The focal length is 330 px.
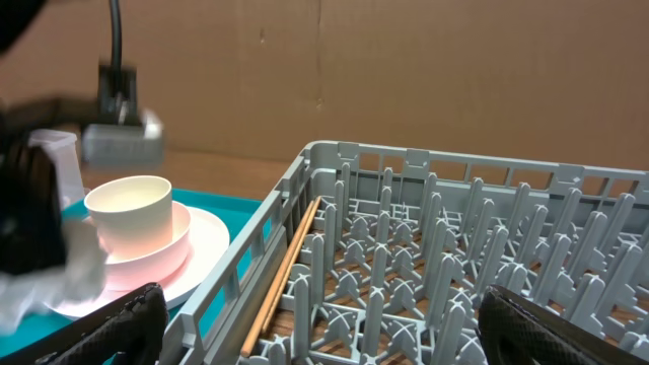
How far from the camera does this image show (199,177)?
579mm

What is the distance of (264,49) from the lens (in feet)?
1.86

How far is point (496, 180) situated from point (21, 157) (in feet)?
1.61

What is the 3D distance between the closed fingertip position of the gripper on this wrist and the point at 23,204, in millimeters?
162

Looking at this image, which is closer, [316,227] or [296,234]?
[296,234]

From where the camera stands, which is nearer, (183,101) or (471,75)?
(471,75)

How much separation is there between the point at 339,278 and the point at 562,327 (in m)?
0.29

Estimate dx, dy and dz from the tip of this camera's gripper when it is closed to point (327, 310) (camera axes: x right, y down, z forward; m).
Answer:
(0.005, 0.089, 0.220)

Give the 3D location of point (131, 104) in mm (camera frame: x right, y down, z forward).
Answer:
(-116, -46, 199)

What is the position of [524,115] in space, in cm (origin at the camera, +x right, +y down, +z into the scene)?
(32.6, -10.6, 52.3)

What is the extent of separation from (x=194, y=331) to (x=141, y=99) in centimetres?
61.8

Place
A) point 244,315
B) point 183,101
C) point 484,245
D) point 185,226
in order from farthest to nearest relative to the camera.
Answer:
point 183,101, point 484,245, point 185,226, point 244,315

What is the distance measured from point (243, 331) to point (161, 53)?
22.02 inches

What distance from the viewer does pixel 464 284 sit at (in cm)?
34.9

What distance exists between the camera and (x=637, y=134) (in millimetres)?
501

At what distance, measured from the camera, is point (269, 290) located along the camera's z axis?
311 millimetres

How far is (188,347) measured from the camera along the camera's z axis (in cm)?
19.3

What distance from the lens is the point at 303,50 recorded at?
1.819ft

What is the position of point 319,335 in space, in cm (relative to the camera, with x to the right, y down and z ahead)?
(-0.1, 13.7, 29.3)

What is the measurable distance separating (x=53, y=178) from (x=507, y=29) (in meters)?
0.57

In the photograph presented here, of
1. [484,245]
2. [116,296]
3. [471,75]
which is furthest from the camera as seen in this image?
[471,75]

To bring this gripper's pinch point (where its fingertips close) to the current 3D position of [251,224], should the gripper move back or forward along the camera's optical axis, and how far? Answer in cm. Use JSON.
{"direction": "forward", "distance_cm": 17.7}

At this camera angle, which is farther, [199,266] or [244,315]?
[199,266]

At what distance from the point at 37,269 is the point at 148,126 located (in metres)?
0.11

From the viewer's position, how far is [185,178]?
57.4 centimetres

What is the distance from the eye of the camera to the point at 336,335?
282 millimetres

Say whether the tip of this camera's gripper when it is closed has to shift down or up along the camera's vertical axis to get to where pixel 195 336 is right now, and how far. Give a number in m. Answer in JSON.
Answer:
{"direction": "down", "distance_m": 0.056}
